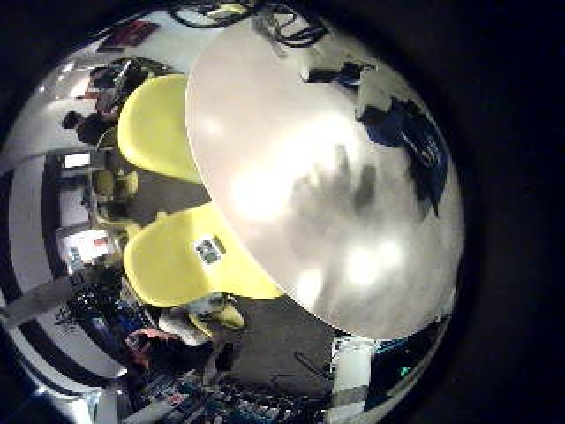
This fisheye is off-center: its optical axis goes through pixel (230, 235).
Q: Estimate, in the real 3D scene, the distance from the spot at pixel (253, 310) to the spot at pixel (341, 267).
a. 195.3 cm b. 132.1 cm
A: b. 132.1 cm
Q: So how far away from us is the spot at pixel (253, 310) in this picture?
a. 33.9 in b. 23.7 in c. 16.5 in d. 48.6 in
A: d. 48.6 in
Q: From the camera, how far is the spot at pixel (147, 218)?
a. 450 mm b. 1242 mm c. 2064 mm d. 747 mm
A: c. 2064 mm
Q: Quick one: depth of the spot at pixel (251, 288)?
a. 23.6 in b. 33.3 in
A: a. 23.6 in
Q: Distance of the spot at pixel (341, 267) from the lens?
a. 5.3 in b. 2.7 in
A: a. 5.3 in
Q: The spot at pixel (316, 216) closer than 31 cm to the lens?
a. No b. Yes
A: b. Yes
